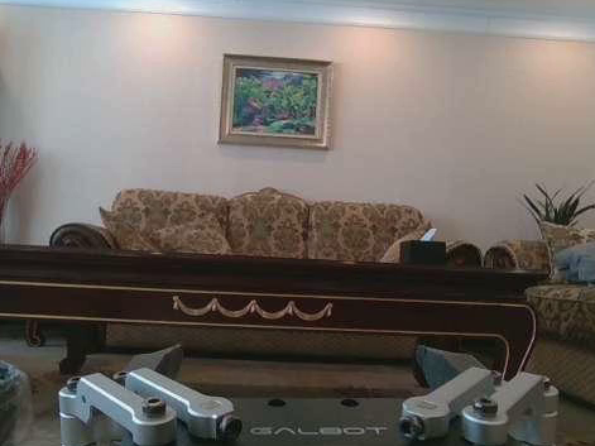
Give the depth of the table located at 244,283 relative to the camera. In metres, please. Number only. 1.40
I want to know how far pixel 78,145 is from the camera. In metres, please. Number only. 3.45
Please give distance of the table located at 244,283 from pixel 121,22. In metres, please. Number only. 2.93
